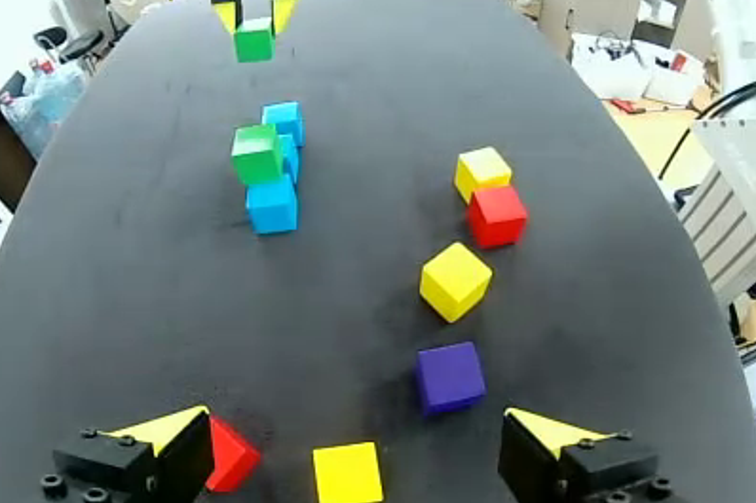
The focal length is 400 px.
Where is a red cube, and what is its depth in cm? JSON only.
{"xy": [494, 213], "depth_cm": 24.7}
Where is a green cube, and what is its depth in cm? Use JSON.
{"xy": [253, 150], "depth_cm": 25.1}
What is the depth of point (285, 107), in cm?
32.2
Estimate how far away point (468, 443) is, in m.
0.202
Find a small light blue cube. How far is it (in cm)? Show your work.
Position in the image: (270, 202)
Opposite edges: (266, 183), (278, 233)
Apparent span = sqrt((278 - 266)^2 + (233 - 183)^2) = 51 px
Real span ≈ 3.7 cm
Depth = focal length * real span / apparent span = 400 * 3.7 / 51 = 29.0 cm
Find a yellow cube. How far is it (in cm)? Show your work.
Position in the image: (456, 278)
Opposite edges: (431, 258), (475, 302)
Apparent span = sqrt((475 - 431)^2 + (302 - 258)^2) = 62 px
Real span ≈ 3.7 cm
Depth = focal length * real span / apparent span = 400 * 3.7 / 62 = 23.9 cm
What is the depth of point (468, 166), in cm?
27.0
